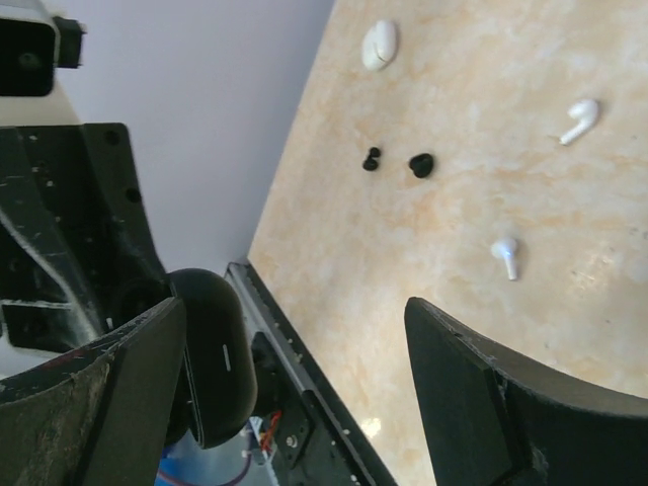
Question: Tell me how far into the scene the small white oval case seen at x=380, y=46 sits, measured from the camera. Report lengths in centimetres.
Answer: 48.9

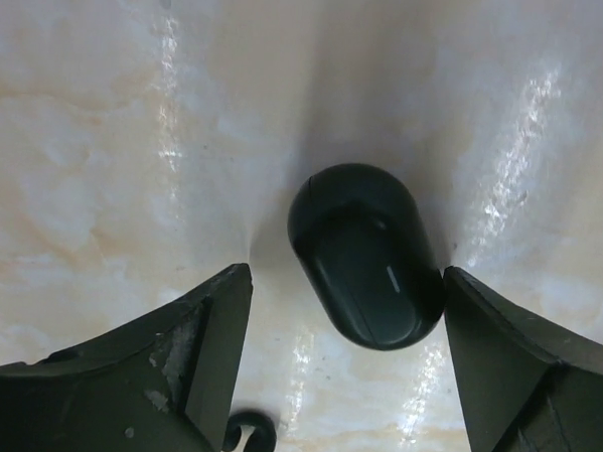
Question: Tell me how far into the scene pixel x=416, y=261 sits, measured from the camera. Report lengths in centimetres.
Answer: 12.7

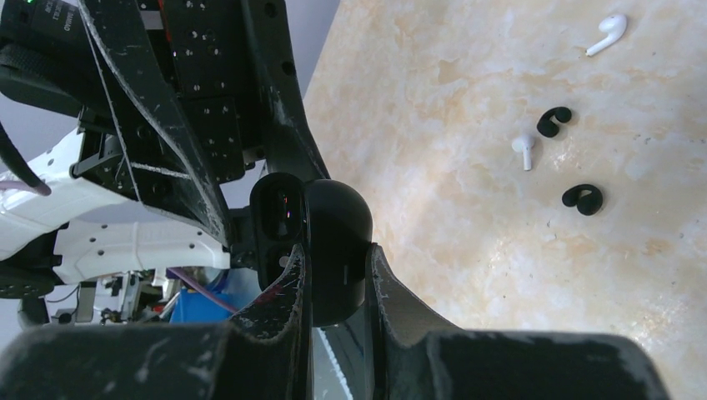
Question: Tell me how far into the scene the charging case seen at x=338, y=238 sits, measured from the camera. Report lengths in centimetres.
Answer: 13.0

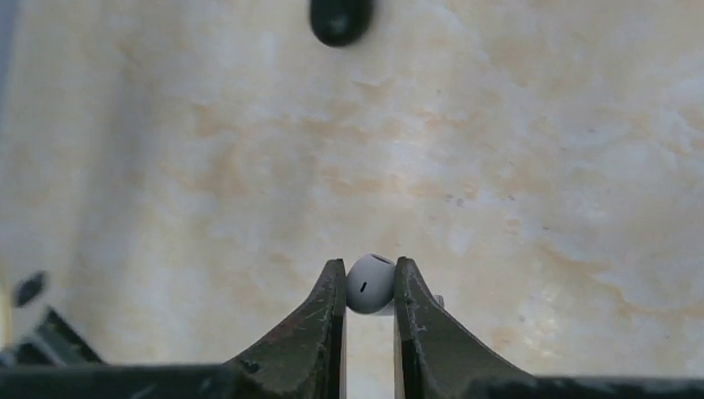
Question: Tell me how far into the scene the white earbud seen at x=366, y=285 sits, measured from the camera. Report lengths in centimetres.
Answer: 14.1

